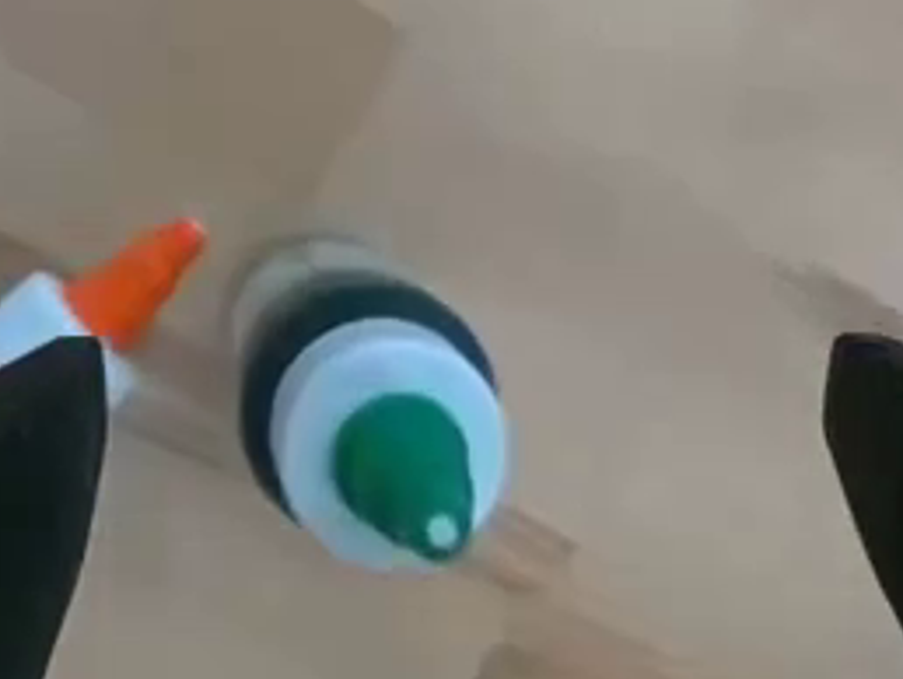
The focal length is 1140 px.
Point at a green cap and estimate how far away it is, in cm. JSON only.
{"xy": [404, 449], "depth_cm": 12.4}
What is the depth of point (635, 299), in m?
0.236
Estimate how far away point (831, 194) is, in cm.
24.1
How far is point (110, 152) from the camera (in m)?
0.218
